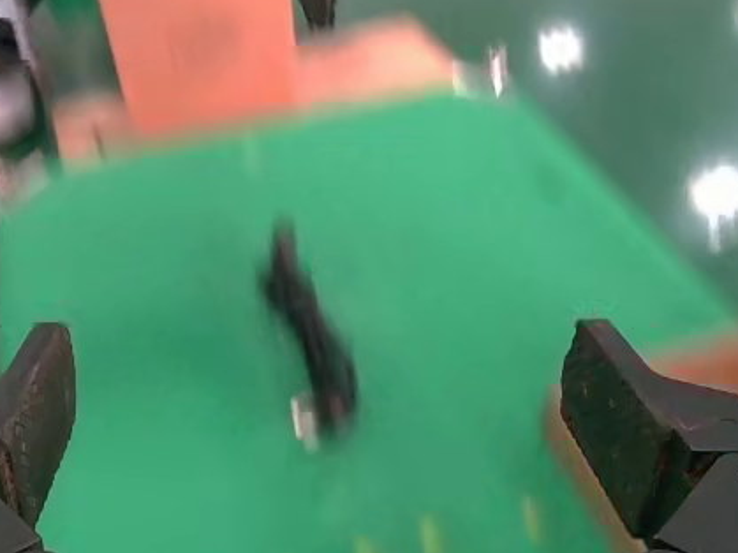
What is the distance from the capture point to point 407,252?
0.727 m

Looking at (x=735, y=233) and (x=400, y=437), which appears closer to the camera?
(x=400, y=437)

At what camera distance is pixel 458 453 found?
0.562 meters

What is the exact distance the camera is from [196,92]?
168.3 centimetres

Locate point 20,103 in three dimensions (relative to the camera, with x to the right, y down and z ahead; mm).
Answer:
(-972, -485, 2054)

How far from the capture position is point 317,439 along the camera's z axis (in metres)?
0.561

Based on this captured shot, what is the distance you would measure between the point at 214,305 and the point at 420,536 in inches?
10.60

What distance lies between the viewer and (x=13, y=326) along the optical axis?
62.9 cm

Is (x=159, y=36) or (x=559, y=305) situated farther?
(x=159, y=36)

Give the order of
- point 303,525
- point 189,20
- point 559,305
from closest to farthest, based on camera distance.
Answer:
point 303,525, point 559,305, point 189,20

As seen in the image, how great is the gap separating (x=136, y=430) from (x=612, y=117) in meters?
1.633

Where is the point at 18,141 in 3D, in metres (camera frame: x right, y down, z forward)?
(-1.004, -0.387, 2.107)

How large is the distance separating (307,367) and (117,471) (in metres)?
0.167

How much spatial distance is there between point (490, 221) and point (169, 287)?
0.316 meters

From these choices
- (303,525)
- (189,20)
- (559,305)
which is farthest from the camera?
(189,20)

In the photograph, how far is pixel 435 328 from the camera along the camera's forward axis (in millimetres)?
655

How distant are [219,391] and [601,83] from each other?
1.715 m

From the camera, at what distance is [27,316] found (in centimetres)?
63.7

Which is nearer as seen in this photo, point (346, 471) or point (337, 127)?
point (346, 471)

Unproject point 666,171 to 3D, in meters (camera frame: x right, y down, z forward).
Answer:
(0.641, -0.227, 1.777)

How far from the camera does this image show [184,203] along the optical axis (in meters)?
0.766

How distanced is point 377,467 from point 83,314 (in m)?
0.290

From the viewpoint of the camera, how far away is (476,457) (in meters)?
0.560
